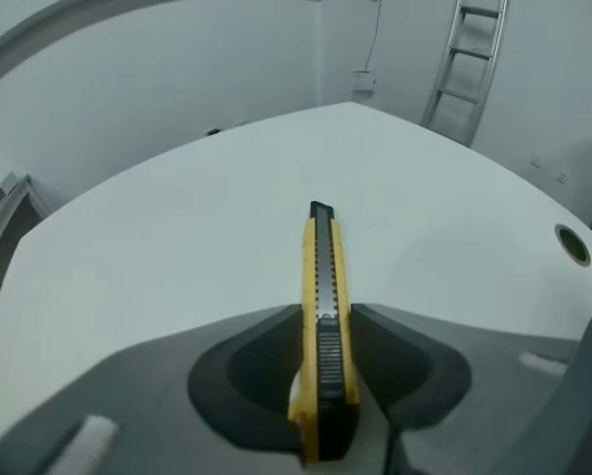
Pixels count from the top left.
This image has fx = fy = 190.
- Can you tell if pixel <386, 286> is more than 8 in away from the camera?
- no
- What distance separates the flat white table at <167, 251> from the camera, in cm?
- The flat white table at <167, 251> sits about 16.9 cm away.
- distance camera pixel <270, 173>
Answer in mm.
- The depth is 225 mm.
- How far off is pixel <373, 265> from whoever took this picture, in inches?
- About 5.5 in.
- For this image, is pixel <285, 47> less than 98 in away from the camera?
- yes
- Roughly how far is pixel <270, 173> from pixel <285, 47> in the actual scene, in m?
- I get 1.586 m.
